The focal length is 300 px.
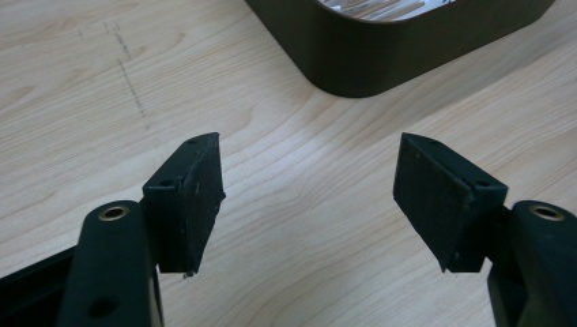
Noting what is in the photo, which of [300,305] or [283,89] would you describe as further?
[283,89]

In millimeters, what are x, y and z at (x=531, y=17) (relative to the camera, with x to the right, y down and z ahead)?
(203, -123, 246)

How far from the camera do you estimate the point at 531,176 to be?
19.0cm

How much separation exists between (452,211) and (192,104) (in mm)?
182

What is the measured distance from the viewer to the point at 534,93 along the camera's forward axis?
0.22m

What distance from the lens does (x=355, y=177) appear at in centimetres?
18.8

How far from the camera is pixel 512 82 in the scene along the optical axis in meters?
0.23

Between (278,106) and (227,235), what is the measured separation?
9.5 cm

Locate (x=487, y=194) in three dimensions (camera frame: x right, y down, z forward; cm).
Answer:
(4.9, 0.8, 7.3)

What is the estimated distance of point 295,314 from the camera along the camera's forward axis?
152mm

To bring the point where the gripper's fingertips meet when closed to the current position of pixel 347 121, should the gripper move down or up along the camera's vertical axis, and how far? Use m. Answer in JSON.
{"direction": "up", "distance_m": 0.031}

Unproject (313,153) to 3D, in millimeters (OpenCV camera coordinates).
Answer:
(16, -7, 195)

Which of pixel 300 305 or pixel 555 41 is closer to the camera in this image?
pixel 300 305

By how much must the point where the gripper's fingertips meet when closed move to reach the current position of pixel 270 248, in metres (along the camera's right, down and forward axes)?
(-0.020, 0.046, 0.055)

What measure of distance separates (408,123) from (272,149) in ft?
0.32

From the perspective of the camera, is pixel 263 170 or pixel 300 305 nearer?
pixel 300 305

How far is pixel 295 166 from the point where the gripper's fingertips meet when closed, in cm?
7.9

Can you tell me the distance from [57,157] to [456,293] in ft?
0.83

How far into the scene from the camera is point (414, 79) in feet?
0.74

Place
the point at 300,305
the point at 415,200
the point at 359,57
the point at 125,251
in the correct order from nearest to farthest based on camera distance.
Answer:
1. the point at 125,251
2. the point at 415,200
3. the point at 300,305
4. the point at 359,57

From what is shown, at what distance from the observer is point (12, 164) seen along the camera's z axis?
0.19m

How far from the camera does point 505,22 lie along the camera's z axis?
0.748 ft

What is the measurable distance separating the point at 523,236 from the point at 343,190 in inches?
4.75

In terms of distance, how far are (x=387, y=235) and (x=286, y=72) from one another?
0.449 ft

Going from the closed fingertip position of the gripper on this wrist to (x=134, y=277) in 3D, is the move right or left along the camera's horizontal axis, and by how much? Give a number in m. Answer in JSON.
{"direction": "left", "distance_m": 0.039}

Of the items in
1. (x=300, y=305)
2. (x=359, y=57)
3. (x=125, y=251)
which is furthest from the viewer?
(x=359, y=57)

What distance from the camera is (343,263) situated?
164 mm
